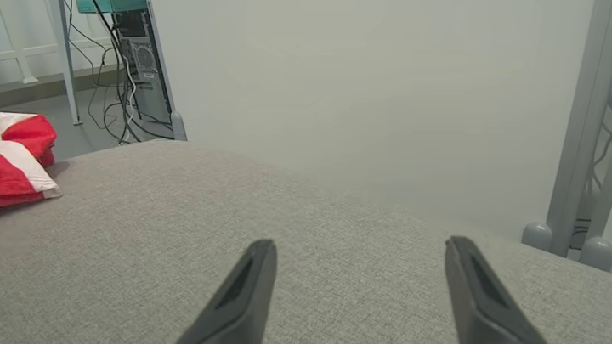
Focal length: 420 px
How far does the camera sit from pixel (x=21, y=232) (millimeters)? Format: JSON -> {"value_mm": 346}
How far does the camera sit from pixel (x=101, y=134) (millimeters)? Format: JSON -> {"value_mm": 1786}
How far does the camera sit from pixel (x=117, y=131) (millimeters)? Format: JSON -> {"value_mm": 1804}
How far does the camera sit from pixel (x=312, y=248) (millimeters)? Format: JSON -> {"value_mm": 289}
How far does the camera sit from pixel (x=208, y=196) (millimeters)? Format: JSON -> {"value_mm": 385}
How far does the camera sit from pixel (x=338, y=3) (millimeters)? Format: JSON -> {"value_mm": 669}
